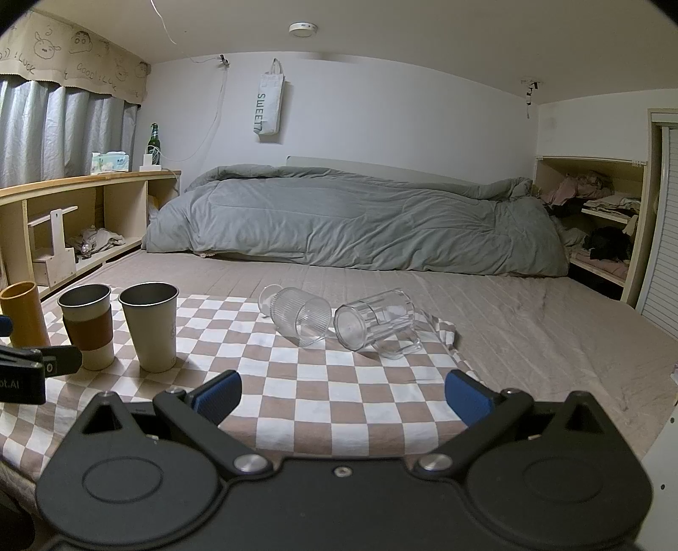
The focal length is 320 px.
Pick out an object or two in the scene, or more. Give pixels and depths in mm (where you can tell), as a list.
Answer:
- bed [529, 321]: 805 mm
- ribbed glass [302, 316]
- mug [375, 324]

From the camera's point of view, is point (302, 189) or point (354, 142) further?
point (354, 142)

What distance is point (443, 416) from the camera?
34.4cm

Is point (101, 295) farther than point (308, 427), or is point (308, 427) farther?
point (101, 295)

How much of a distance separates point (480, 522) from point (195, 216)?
49.54 inches

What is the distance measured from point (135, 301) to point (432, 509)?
1.430ft

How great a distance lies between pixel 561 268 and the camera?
1.245 meters

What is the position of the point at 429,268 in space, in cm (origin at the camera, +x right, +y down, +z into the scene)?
(32.3, -9.8, 121.2)

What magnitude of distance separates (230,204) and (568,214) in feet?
5.311

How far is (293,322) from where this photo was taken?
462mm

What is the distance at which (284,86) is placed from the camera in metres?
1.283

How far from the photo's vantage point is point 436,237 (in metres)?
1.241

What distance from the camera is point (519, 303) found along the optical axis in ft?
3.083

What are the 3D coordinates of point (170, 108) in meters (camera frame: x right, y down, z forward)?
(-0.923, -0.967, 1.250)

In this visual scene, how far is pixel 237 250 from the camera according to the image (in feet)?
3.651

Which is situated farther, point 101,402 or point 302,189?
point 302,189

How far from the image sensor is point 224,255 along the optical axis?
3.814ft

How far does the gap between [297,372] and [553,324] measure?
0.787m
